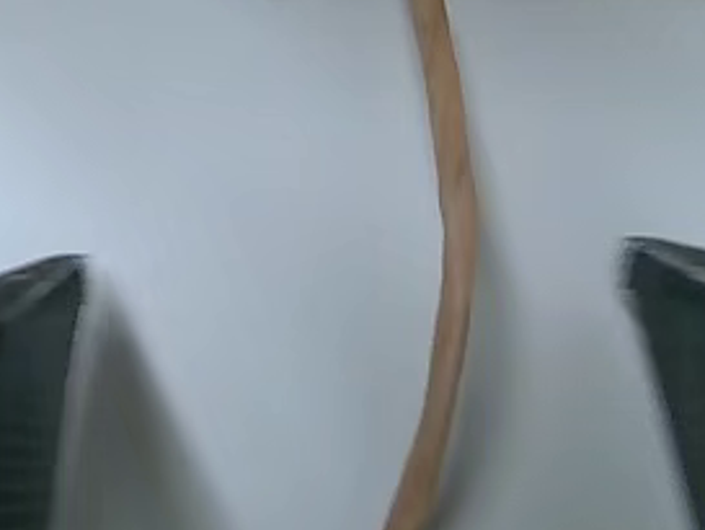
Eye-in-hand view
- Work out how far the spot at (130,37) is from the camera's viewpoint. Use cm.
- 12.3 cm
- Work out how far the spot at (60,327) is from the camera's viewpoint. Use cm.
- 9.1 cm
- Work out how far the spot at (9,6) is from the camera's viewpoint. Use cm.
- 12.2 cm
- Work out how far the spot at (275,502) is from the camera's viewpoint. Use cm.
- 10.2 cm
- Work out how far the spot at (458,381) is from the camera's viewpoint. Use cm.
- 10.6 cm
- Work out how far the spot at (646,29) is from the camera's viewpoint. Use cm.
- 13.1 cm
